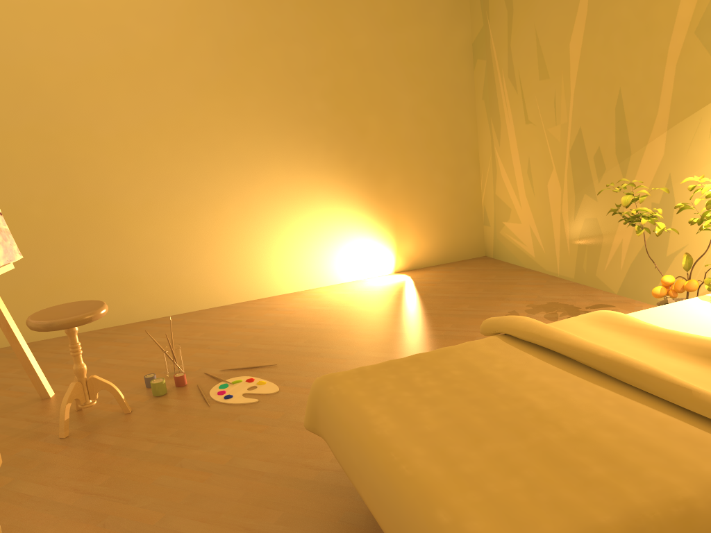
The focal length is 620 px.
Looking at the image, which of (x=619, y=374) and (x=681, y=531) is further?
(x=619, y=374)

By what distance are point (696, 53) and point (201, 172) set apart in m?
3.22

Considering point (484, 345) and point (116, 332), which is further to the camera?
point (116, 332)

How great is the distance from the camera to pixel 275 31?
14.9 ft

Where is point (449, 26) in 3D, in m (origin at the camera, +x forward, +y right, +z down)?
(5.00, 0.76, -1.95)

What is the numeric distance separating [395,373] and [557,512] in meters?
0.85

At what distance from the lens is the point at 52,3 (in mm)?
4052

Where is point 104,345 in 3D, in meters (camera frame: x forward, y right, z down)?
(4.09, -1.67, 0.53)

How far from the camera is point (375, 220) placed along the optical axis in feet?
16.6

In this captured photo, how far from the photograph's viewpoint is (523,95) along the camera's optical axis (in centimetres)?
456

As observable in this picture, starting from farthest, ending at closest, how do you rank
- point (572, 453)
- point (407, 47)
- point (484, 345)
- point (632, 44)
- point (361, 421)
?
point (407, 47) > point (632, 44) > point (484, 345) > point (361, 421) > point (572, 453)

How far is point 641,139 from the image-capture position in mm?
3574

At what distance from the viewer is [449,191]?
525 centimetres

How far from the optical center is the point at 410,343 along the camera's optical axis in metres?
3.51

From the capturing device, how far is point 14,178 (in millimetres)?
4153

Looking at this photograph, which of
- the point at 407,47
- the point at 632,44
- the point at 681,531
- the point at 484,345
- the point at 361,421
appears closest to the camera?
the point at 681,531

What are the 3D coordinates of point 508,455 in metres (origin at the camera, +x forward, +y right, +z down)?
(1.47, 0.37, 0.45)

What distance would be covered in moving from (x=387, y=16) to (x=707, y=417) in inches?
160

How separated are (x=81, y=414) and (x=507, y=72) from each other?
147 inches

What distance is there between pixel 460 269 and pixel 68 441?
326cm

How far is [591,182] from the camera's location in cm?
403

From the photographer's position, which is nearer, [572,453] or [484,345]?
[572,453]

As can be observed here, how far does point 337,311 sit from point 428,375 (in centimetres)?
233
